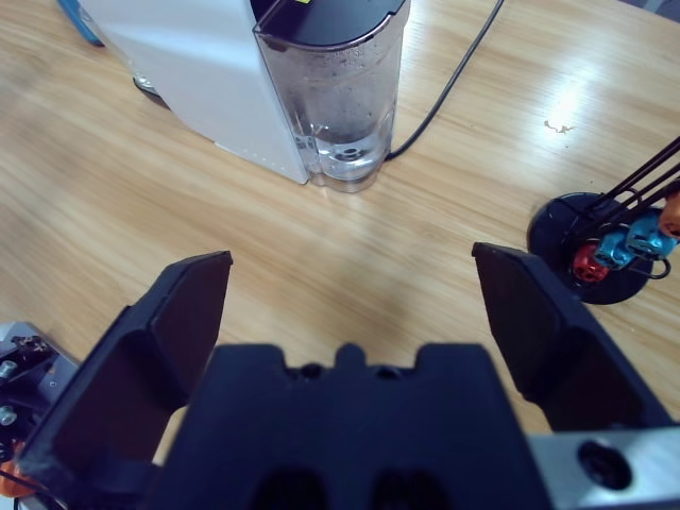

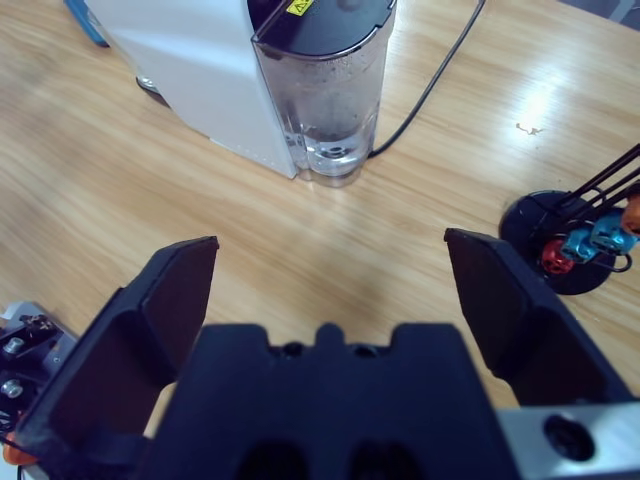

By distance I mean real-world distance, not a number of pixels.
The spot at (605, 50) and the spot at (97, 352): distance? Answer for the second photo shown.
Just about 58.9 centimetres.
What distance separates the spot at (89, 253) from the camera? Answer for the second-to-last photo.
34.2 centimetres from the camera.
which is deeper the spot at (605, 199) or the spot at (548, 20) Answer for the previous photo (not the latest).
The spot at (548, 20) is more distant.
